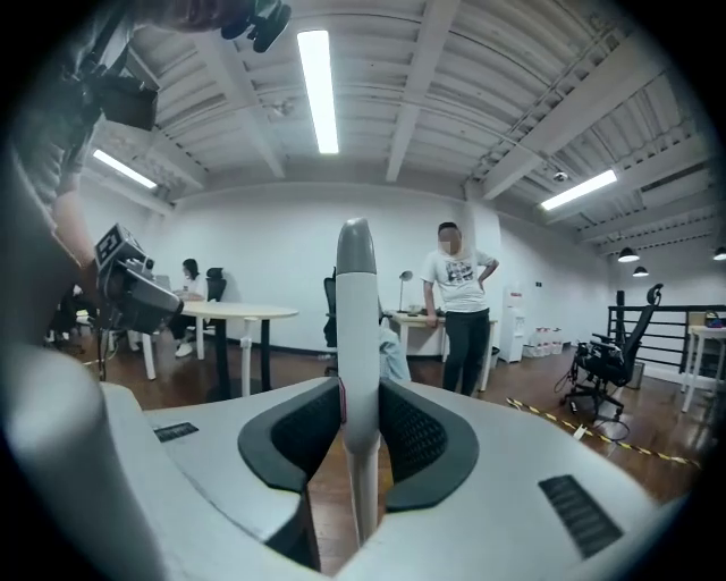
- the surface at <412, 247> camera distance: 9 feet
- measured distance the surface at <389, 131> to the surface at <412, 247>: 6 feet
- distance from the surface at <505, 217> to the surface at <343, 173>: 11 feet
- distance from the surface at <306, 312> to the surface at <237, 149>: 10 feet
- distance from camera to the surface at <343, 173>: 8 feet
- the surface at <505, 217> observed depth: 9 feet
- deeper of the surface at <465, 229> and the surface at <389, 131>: The surface at <465, 229>
